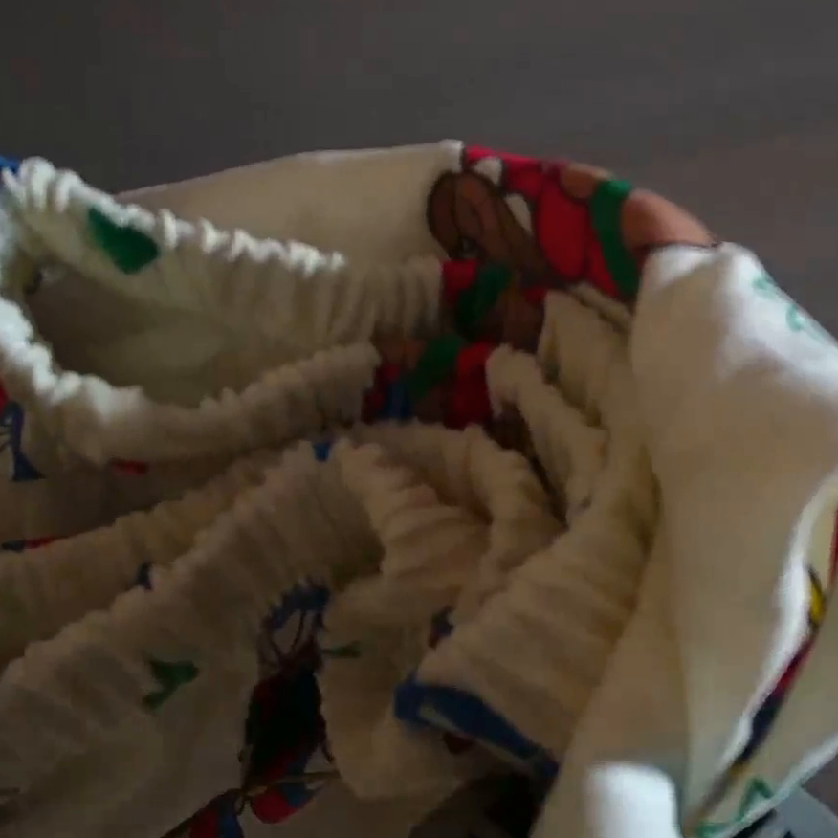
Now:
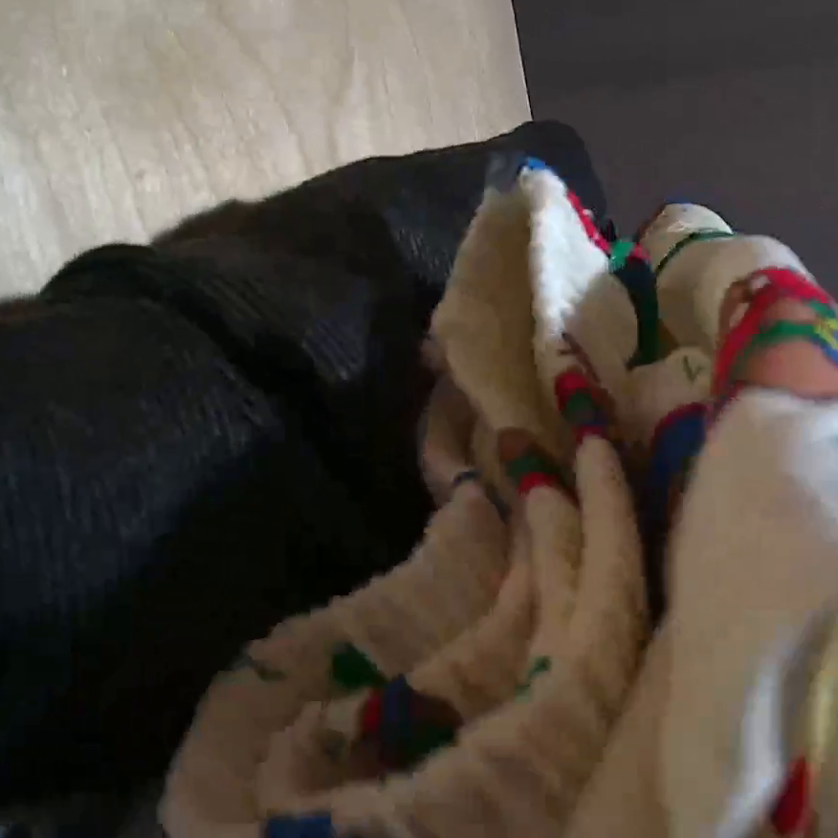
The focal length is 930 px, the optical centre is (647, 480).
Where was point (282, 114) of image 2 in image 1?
out of view
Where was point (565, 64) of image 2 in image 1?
out of view
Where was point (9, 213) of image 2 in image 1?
out of view
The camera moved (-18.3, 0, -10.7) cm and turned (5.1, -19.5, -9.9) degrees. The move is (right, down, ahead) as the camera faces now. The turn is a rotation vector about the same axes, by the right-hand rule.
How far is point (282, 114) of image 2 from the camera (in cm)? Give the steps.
Match in image 1: out of view, so can't triangulate
Depth: about 20.3 cm
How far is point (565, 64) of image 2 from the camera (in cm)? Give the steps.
Match in image 1: out of view, so can't triangulate
Depth: about 85.9 cm
